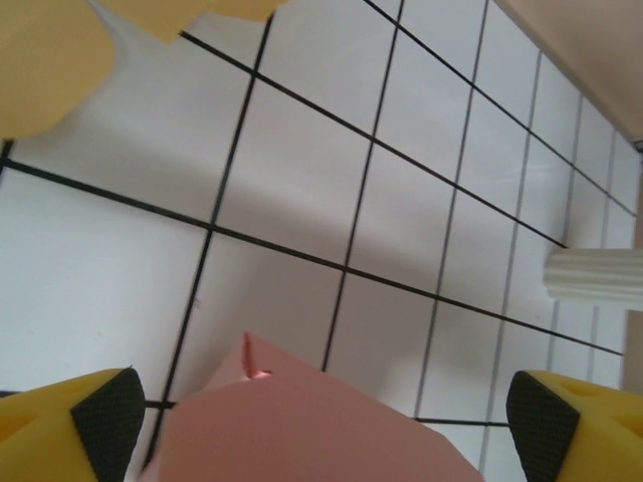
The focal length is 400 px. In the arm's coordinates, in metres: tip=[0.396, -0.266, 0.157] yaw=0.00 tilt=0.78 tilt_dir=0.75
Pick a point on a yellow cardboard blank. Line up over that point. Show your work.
Yellow cardboard blank: at (56, 49)
Spot straight below the gripper: (162, 316)
Error right in the picture ≈ -0.051 m
Error up in the picture ≈ 0.129 m
Picture right, in the arm's axes = (cos(yaw), sin(yaw)) = (cos(0.00), sin(0.00)) = (1.000, 0.000)
Picture up, in the arm's axes = (-sin(yaw), cos(yaw)) = (0.000, 1.000)
Move = error right · picture right + error up · picture up = -0.051 · (1.000, 0.000) + 0.129 · (0.000, 1.000) = (-0.051, 0.129) m
New position = tip + move = (0.396, -0.266) + (-0.051, 0.129) = (0.345, -0.137) m
Distance to move = √((-0.051)² + 0.129²) = 0.139 m
Lined up to begin with (within 0.02 m)? 0.139 ≥ 0.02, so no
